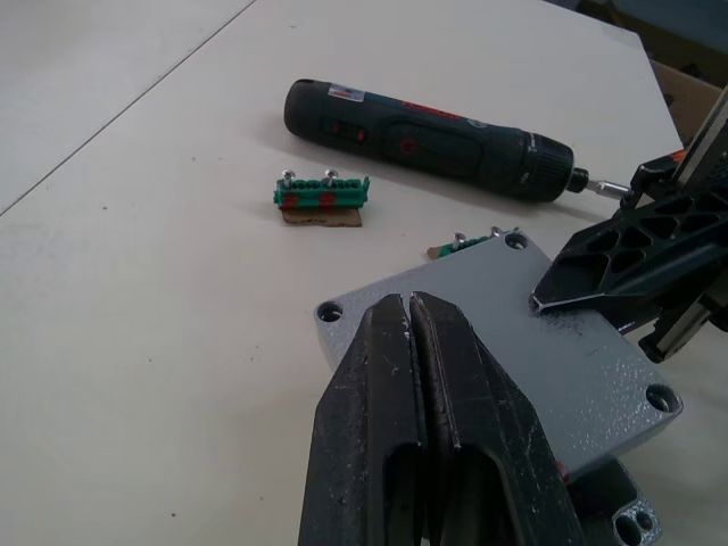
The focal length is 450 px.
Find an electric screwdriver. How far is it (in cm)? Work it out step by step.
Pixel: (519, 164)
Edges: (448, 176), (464, 117)
Span in the image = sqrt((464 - 448)^2 + (176 - 117)^2) = 61 px
True span ≈ 3.4 cm
Depth = focal length * true span / span in the image = 450 * 3.4 / 61 = 25.1 cm
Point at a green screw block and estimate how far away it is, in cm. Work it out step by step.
Pixel: (307, 193)
Edges: (274, 193), (366, 193)
Span in the image = 366 - 274 = 92 px
True span ≈ 4.7 cm
Depth = focal length * true span / span in the image = 450 * 4.7 / 92 = 23.0 cm
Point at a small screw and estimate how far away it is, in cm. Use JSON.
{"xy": [332, 175], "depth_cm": 22.2}
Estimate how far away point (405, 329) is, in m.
0.077
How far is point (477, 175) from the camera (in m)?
0.262
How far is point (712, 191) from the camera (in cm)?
14.4
